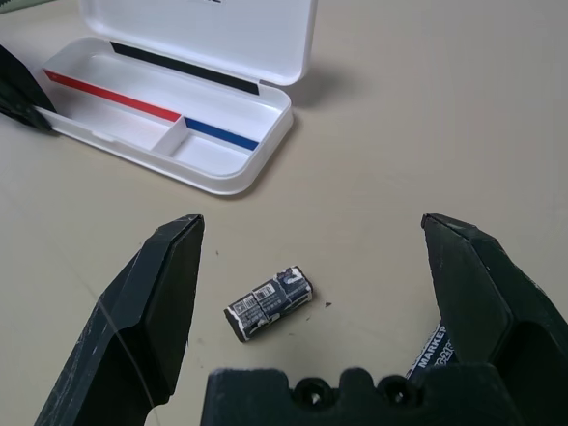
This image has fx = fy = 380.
[request] Tell which is farther away: point (263, 348) or point (320, 5).
[reply] Point (320, 5)
[request] In this picture, how far from the camera is the small dark-silvery cylinder at (268, 304) in inches?
[reply] Approximately 7.1 inches
[request] Give me the range from the camera to point (228, 281). Give it in inches.
[reply] Approximately 8.0 inches
